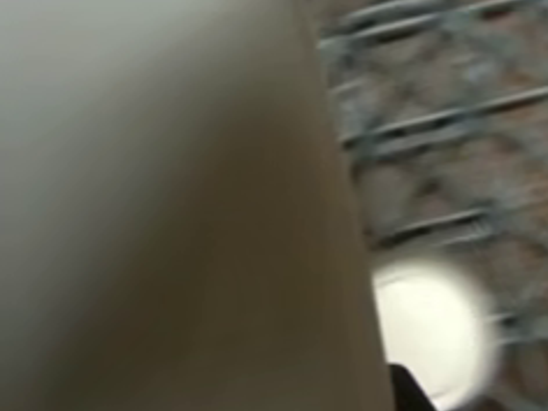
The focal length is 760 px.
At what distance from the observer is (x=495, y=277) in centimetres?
37.5

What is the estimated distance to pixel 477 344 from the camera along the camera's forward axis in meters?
0.276

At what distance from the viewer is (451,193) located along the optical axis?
0.382 m

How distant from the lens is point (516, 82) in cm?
37.9

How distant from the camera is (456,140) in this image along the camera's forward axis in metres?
0.383

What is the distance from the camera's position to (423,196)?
1.260 feet

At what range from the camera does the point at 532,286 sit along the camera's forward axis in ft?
1.221

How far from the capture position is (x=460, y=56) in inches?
15.15

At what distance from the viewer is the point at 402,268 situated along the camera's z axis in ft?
0.927
